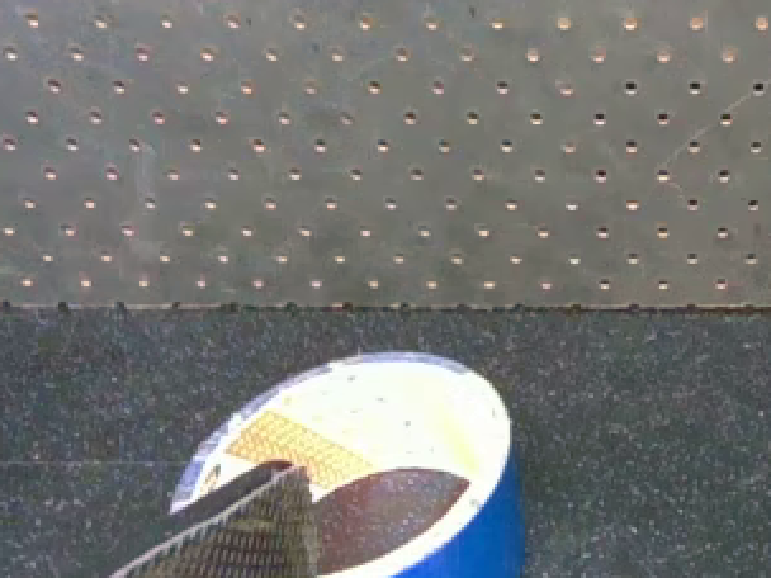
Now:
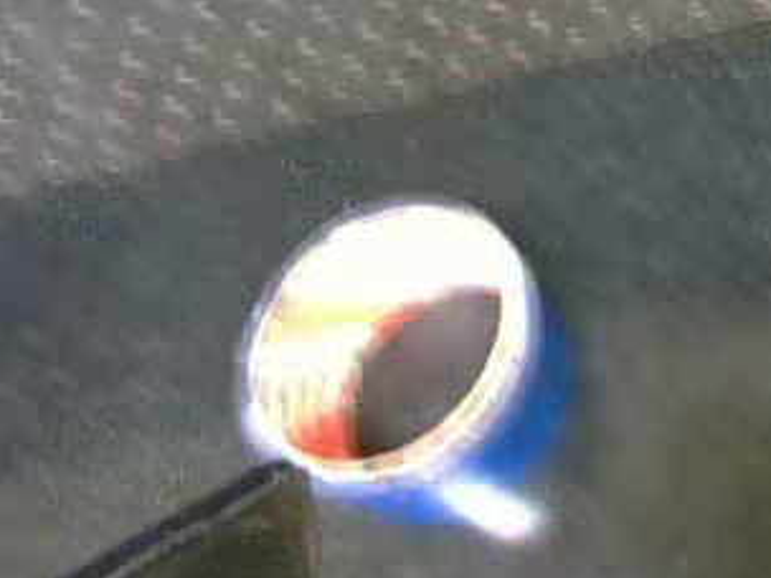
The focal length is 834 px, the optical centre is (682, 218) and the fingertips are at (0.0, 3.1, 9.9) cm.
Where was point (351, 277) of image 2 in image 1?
[334, 416]
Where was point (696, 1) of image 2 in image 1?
[719, 274]
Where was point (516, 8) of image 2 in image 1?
[560, 245]
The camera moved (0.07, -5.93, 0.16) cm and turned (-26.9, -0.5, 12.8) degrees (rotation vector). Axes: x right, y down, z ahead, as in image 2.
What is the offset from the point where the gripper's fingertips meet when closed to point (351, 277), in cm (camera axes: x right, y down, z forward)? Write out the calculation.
Match in image 1: (334, 416)
Lens distortion: small
Without the rotation = (334, 416) rotated by (26.9, 0.5, -12.8) degrees = (357, 91)
Disparity in y = 91 - 277 = -186 px
Pixels from centre = 91 - 218 = -127 px
Depth = (focal length * move down - pixels from centre * move ahead) / disparity = (834 * (-5.93) - (-127) * 0.16) / (-186) = (-4945.62 - (-20.32)) / (-186) = -4925.3 / (-186) = 26.5 cm
Right of the camera = (x - centre x) * depth / focal length = (351 - 682) * 26.5 / 834 = -10.5 cm
Down from the camera = (y - centre y) * depth / focal length = (277 - 218) * 26.5 / 834 = 1.9 cm
Offset = (right, down, depth) - fingertips = (-10.5, 1.9, 26.5) - (0.0, 3.1, 9.9) = (-10.5, -1.2, 16.6) cm
Would closing now pinch that exact spot? no
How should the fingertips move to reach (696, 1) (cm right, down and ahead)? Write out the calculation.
Match in image 1: (719, 274)
Lens distortion: small
Without the rotation = (719, 274) rotated by (26.9, 0.5, -12.8) degrees = (695, -145)
Disparity in y = -145 - 1 = -146 px
Pixels from centre = -145 - 218 = -363 px
Depth = (focal length * move down - pixels from centre * move ahead) / disparity = (834 * (-5.93) - (-363) * 0.16) / (-146) = (-4945.62 - (-58.08)) / (-146) = -4887.54 / (-146) = 33.5 cm
Right of the camera = (x - centre x) * depth / focal length = (696 - 682) * 33.5 / 834 = 0.6 cm
Down from the camera = (y - centre y) * depth / focal length = (1 - 218) * 33.5 / 834 = -8.7 cm
Offset = (right, down, depth) - fingertips = (0.6, -8.7, 33.5) - (0.0, 3.1, 9.9) = (0.6, -11.8, 23.6) cm
Would closing now pinch that exact spot? no
